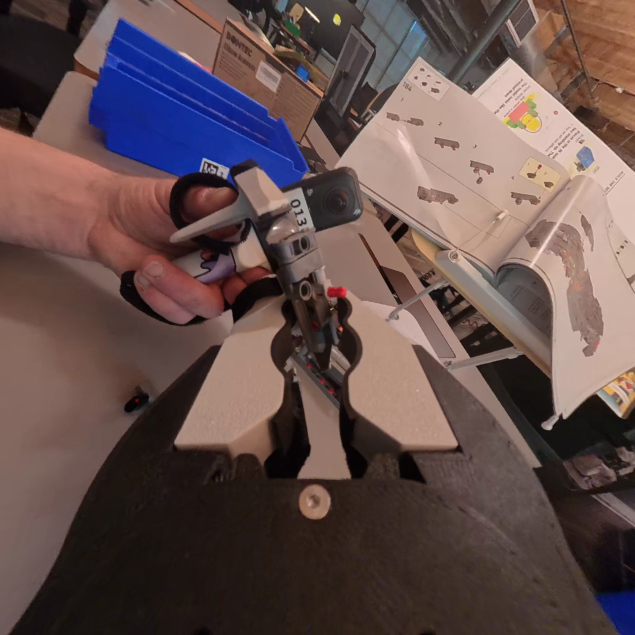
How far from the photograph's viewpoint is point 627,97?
4.350 metres

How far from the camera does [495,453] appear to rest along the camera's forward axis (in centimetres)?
6.1

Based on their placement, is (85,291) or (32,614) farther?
(85,291)

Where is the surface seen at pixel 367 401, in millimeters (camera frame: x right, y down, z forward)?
(14, 23, 74)

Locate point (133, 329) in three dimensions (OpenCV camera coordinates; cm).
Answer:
(-16.9, 1.1, 24.5)

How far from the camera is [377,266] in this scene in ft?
2.110

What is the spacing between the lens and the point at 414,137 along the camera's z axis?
35.6 cm

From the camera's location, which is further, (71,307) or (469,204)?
(469,204)

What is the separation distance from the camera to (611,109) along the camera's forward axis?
4563 millimetres

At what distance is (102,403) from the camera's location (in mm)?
201

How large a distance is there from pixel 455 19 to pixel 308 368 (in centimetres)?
731.9

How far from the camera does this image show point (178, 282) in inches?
7.09

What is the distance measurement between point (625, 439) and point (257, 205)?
905mm

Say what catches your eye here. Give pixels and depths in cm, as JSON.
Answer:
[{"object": "cardboard box", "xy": [261, 75], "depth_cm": 72.4}, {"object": "open instruction booklet", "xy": [464, 165], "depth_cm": 35.2}, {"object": "red pin", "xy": [336, 292], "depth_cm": 11.8}]

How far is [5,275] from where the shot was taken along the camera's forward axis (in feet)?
0.706

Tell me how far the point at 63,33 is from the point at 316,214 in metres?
1.303

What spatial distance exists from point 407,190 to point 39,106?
3.094 feet
